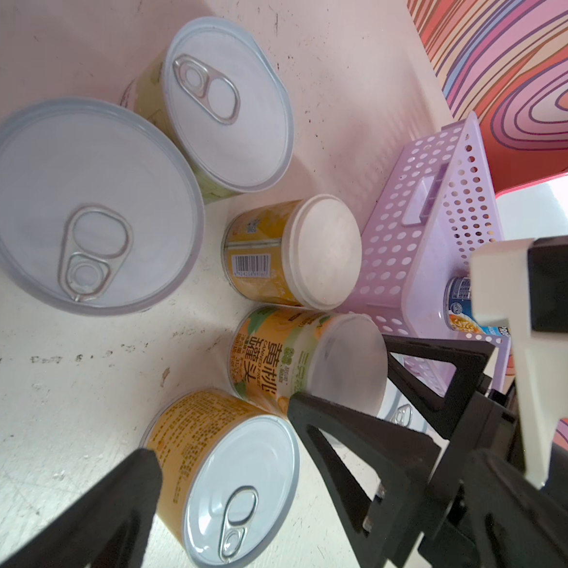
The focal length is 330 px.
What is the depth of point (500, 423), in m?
0.16
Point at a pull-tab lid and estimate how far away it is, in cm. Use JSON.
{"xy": [89, 204], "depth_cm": 11.8}
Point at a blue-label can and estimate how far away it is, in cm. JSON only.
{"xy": [459, 319], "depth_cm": 50.5}
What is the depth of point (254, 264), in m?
0.20
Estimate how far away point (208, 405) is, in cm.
19.1
